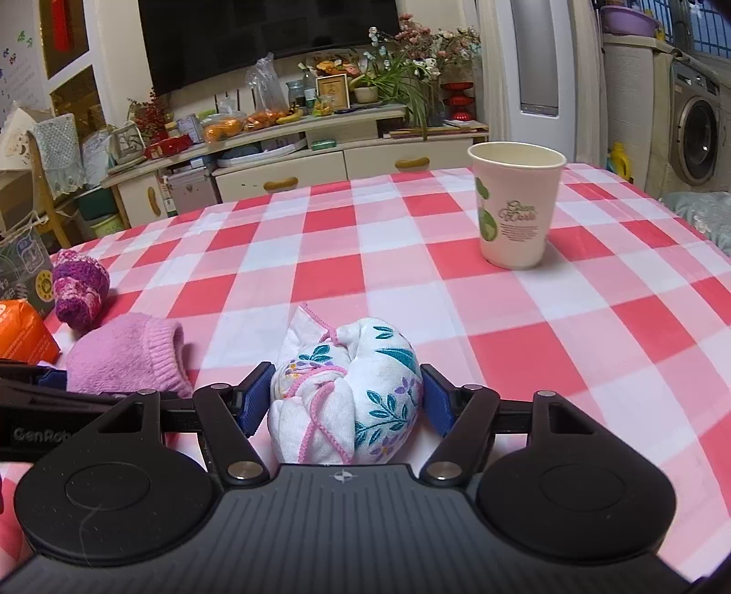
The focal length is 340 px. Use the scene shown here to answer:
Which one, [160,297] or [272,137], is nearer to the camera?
[160,297]

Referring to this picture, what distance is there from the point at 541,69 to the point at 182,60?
1509 mm

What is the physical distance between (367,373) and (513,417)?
0.155 feet

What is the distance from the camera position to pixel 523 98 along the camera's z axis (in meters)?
1.015

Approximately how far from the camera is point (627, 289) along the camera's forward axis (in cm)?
17.9

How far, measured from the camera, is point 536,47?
85.4 cm

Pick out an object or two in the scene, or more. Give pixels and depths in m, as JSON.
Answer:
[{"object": "white flowered sock", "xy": [347, 398], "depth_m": 0.098}, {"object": "paper cup", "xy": [516, 206], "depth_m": 0.190}]

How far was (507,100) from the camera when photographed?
1038mm

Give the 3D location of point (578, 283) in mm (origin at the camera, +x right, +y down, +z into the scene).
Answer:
(162, -4, 196)

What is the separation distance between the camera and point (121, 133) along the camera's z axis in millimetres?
1241

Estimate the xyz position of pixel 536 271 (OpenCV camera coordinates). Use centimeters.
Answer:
(13.5, -1.2, 21.4)

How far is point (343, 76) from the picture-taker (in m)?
1.187

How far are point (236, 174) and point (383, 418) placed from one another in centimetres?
131.9

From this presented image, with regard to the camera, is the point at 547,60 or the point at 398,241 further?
the point at 547,60

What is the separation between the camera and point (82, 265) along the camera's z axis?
23.9cm

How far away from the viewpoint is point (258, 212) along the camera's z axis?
0.391 m

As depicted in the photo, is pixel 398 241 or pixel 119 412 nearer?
pixel 119 412

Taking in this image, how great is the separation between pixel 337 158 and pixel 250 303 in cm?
111.0
